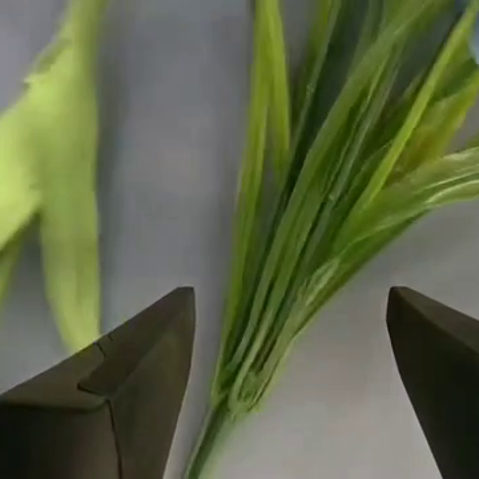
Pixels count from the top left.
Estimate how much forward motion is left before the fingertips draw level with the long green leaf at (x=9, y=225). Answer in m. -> about 0.009m
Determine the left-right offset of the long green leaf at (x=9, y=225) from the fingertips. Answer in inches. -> 3.0in to the left
